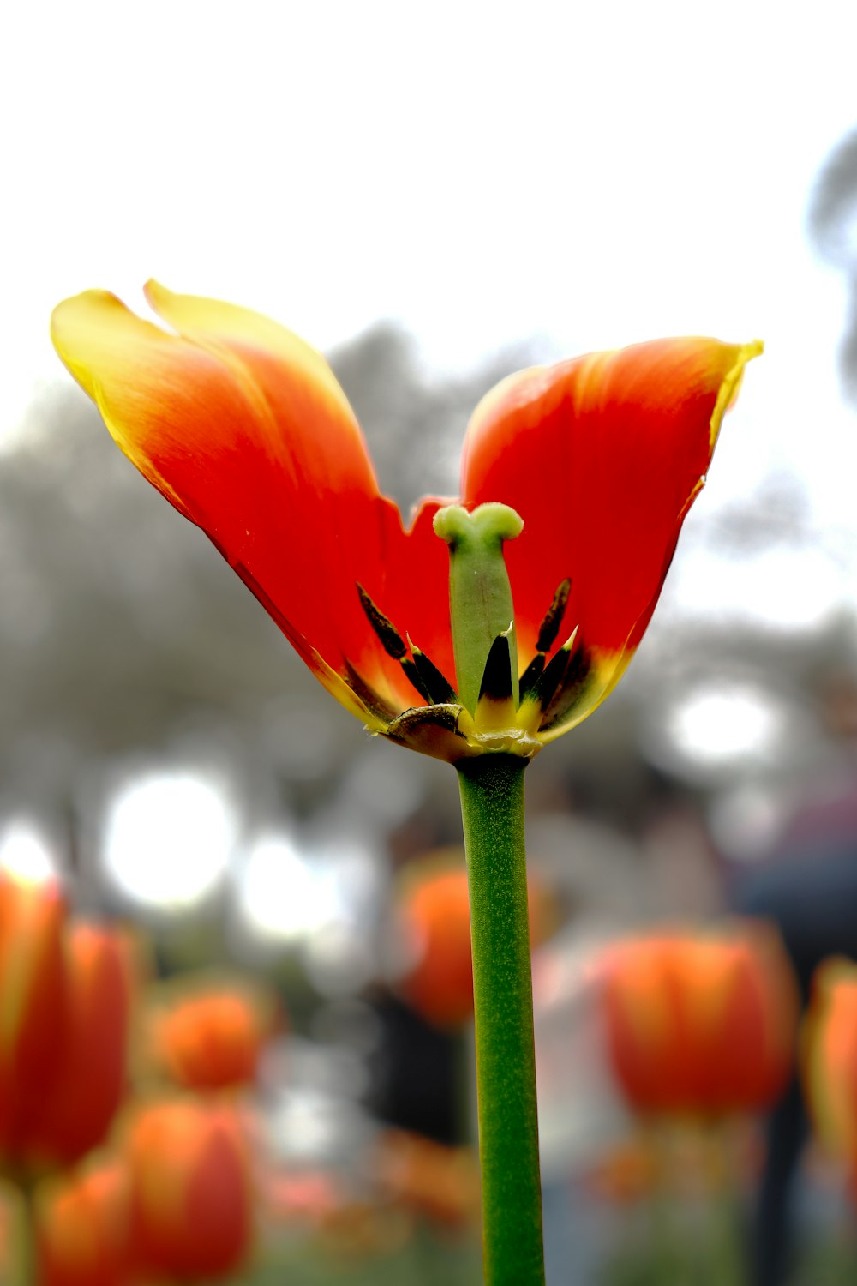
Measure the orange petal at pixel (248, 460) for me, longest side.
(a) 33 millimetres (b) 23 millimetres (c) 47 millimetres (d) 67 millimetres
d
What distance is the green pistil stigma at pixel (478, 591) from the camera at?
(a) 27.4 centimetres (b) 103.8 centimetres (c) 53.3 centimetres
a
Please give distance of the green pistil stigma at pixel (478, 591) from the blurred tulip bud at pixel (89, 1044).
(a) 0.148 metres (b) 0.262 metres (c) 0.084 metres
b
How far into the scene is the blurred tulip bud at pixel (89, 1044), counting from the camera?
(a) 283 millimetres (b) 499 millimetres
b
